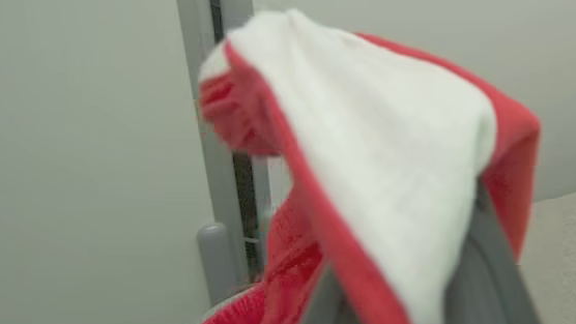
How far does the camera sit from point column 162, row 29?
About 58.3 centimeters from the camera.
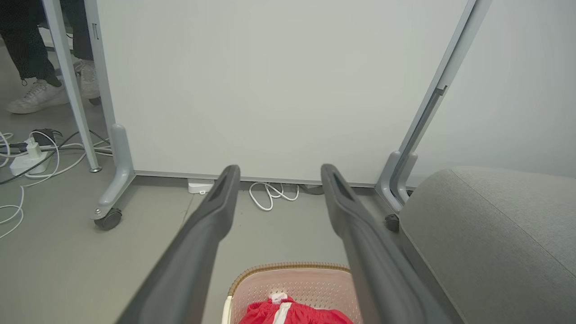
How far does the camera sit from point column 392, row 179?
About 93.0 centimeters from the camera.
